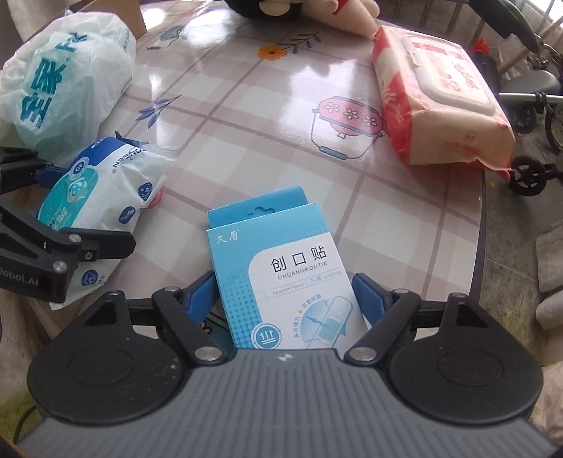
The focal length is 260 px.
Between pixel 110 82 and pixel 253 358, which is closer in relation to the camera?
pixel 253 358

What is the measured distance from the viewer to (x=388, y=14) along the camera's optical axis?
102.5 centimetres

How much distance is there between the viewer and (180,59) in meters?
0.271

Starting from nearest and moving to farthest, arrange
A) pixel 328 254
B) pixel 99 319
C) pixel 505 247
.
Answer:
pixel 99 319, pixel 328 254, pixel 505 247

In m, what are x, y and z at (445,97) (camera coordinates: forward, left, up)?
(0.167, -0.128, 0.095)

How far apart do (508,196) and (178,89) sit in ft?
3.311

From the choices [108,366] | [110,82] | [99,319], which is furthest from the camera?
[110,82]

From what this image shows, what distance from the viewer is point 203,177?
197 mm

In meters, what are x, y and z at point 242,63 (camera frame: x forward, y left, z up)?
(0.259, 0.049, 0.172)

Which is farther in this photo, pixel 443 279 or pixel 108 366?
pixel 443 279

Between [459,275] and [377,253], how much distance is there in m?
0.071

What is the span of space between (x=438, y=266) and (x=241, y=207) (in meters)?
0.145

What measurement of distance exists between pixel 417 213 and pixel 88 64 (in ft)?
1.027

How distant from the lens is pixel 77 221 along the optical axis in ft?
0.434

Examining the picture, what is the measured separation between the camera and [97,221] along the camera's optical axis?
140 millimetres

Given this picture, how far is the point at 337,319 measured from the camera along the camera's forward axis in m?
0.113

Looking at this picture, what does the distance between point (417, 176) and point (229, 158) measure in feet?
0.511

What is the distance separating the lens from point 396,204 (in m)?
0.187

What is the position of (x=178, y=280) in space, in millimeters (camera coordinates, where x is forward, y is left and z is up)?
(164, 72, -44)

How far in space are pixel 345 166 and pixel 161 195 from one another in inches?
5.78

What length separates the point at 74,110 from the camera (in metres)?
0.163

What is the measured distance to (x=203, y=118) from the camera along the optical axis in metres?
0.224

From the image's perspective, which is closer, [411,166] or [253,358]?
[253,358]
